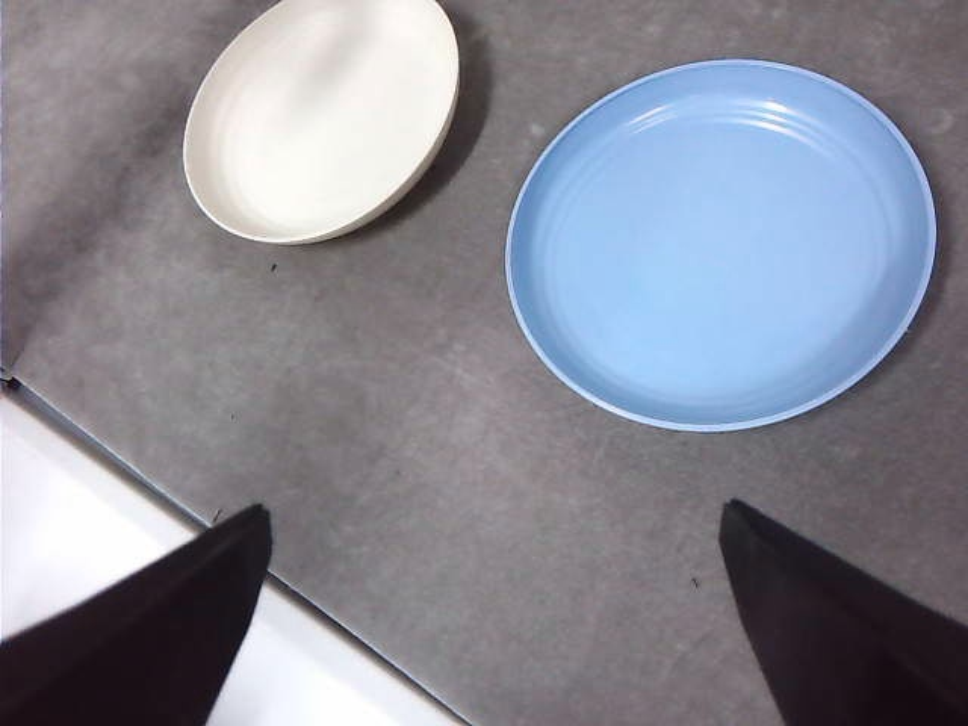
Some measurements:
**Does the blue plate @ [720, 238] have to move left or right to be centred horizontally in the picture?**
left

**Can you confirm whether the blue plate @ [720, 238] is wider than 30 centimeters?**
nope

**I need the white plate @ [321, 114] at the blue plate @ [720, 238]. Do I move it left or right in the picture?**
right

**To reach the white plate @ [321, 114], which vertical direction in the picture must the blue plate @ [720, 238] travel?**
up

